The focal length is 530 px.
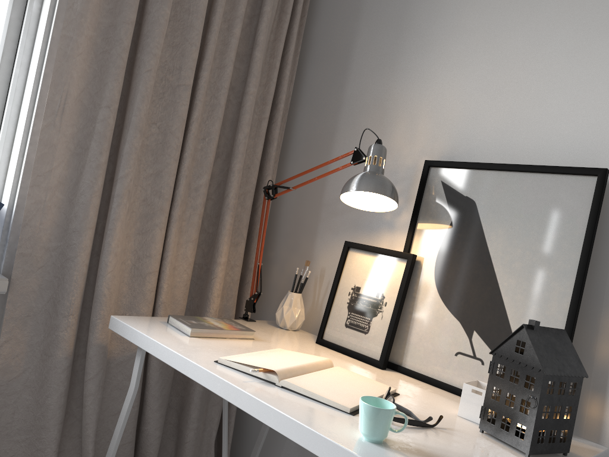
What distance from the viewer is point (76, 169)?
60.5 inches

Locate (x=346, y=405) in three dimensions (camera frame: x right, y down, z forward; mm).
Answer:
(83, 352, 1038)

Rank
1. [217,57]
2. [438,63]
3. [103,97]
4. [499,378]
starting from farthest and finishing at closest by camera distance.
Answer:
1. [217,57]
2. [438,63]
3. [103,97]
4. [499,378]

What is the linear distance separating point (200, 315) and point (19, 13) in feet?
3.58

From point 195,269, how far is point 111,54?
2.51ft

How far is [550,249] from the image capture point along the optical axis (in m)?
1.27

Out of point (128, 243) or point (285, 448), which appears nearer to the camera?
point (128, 243)

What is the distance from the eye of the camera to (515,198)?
53.6 inches

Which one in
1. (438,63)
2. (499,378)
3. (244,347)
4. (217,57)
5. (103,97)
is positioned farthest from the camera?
(217,57)

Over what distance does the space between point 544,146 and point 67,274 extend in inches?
53.6

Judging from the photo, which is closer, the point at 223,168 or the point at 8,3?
the point at 8,3

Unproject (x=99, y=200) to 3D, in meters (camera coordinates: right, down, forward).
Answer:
(-0.60, -0.08, 1.55)

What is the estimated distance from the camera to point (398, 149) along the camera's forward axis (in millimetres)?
1706

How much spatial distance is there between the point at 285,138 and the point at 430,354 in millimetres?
1053

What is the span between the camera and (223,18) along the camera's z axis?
1.83 metres

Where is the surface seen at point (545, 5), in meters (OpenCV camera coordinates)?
(0.66, -0.60, 1.44)

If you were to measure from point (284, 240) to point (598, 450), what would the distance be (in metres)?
1.21

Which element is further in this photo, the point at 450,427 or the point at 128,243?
the point at 128,243

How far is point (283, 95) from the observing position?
199 cm

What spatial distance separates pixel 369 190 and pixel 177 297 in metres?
0.78

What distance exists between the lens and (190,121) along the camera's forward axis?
174 centimetres

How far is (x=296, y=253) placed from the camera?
1.96 metres

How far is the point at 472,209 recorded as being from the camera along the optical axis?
1437mm
